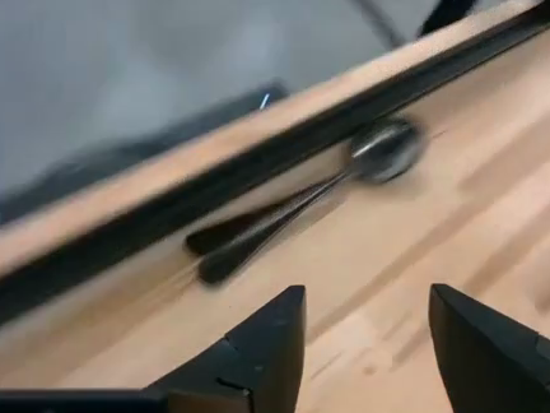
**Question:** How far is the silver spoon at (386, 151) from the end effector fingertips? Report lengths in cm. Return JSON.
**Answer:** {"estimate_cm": 18.3}

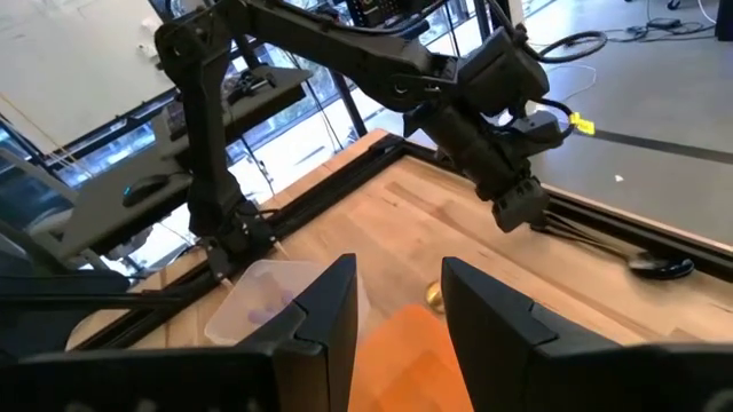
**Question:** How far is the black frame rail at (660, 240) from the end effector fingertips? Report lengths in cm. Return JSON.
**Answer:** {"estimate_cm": 40.6}

